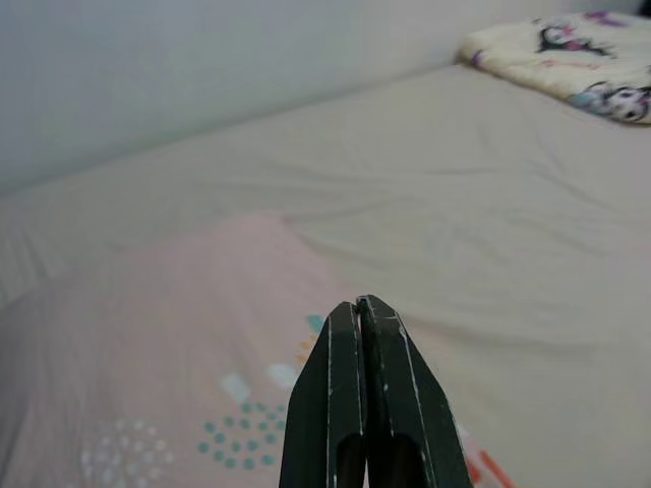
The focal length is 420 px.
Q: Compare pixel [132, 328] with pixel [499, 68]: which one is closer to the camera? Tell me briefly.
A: Going with pixel [132, 328].
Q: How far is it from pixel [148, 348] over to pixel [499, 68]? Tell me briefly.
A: About 1.155 m apart.
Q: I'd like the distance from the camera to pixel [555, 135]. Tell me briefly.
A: It's 0.899 m away.
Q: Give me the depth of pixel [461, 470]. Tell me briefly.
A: Somewhere near 0.062 m.
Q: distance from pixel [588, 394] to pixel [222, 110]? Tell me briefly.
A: 0.812 m or so.
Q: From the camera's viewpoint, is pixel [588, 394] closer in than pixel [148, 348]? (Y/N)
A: N.
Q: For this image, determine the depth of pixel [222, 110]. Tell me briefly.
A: 0.887 m or so.
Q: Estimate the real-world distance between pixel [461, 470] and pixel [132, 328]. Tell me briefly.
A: Close to 0.363 m.
